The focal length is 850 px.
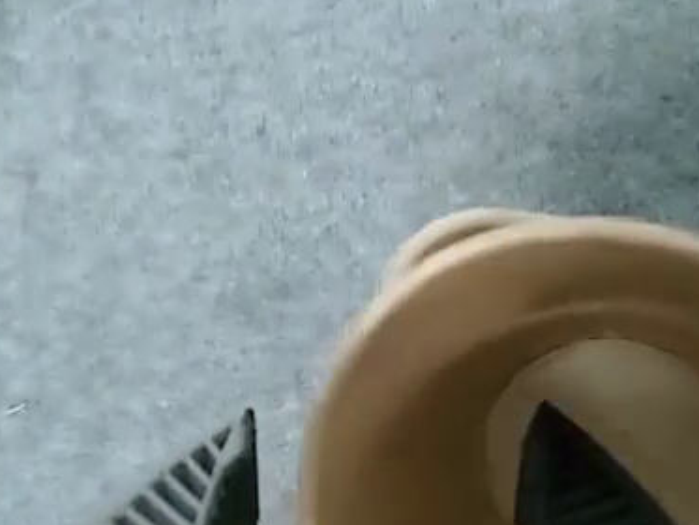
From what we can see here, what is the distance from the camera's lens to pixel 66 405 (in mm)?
334

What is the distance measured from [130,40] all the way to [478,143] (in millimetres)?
160

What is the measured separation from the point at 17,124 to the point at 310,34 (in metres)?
0.137

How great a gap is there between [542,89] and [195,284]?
144mm

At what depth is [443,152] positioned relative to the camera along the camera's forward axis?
0.302 metres

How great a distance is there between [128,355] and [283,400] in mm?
69

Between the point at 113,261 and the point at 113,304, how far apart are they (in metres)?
0.018

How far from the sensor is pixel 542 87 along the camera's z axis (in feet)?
0.970

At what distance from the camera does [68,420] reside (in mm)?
332

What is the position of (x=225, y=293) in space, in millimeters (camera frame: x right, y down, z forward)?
(-47, 12, 319)

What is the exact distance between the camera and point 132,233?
1.116 ft

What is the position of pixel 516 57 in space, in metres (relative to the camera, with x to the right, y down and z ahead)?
(0.057, -0.071, 0.301)

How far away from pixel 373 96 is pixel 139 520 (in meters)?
0.236

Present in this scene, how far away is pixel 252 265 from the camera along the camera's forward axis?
31.8cm

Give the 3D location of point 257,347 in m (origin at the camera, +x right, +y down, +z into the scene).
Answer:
(-0.034, 0.031, 0.310)

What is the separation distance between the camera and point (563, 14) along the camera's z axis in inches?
11.78

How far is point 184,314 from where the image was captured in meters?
0.324

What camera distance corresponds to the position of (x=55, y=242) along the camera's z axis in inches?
13.82
